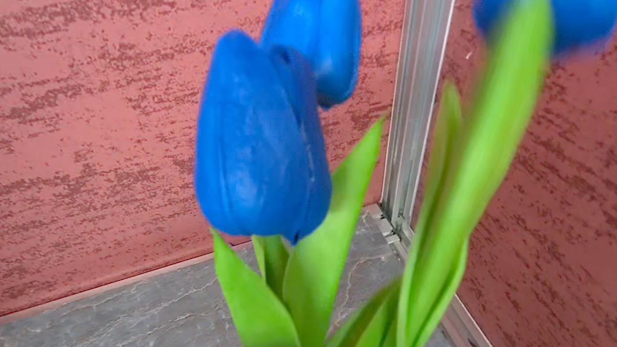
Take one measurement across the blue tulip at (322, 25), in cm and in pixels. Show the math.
True size ≈ 2.9 cm
Endpoints: (264, 25), (361, 25)
Size in pixels = 361 - 264 = 97 px
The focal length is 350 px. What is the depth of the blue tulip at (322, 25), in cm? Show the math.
Distance from the camera = focal length × true size / size in pixels = 350 × 2.9 / 97 = 10.5 cm
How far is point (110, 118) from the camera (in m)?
0.32
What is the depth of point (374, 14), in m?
0.33
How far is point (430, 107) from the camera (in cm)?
38.7
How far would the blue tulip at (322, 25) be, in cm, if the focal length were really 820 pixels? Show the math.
Distance from the camera = focal length × true size / size in pixels = 820 × 2.9 / 97 = 24.5 cm
